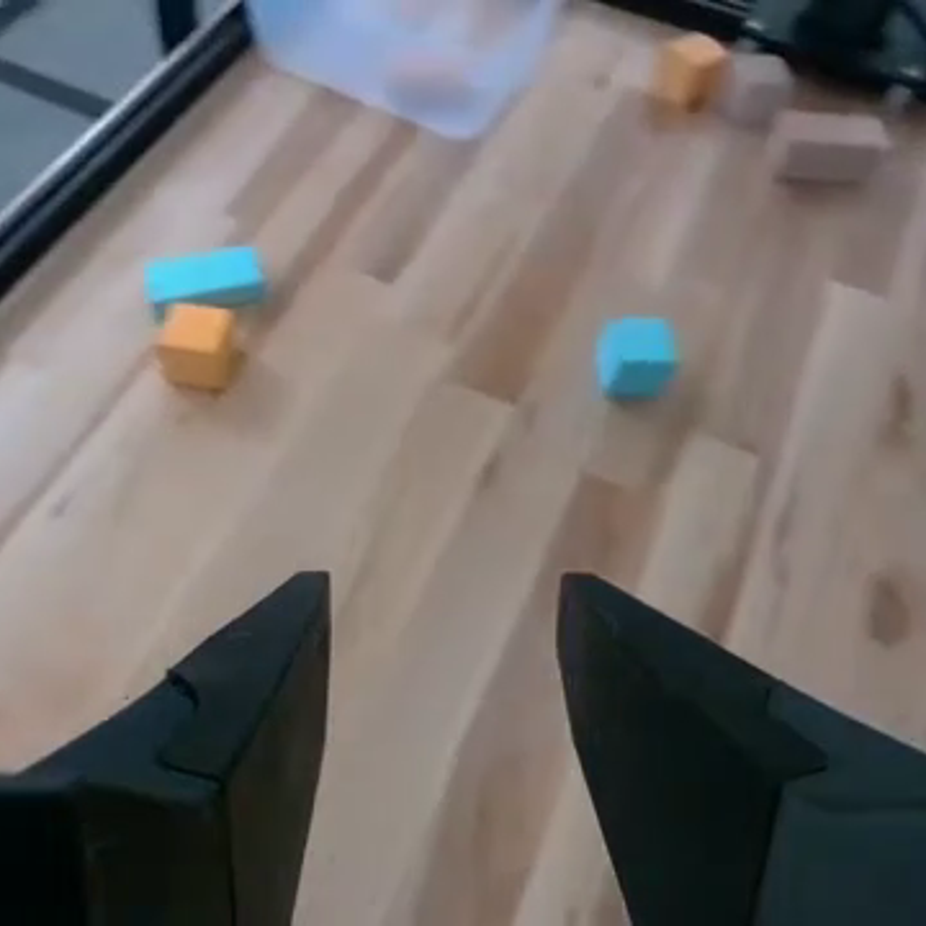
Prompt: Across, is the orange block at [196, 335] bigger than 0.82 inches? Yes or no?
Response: Yes.

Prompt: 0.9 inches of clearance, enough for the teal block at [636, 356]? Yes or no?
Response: No.

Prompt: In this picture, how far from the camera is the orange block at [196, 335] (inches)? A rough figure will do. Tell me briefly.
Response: In camera coordinates, the orange block at [196, 335] has a depth of 16 inches.

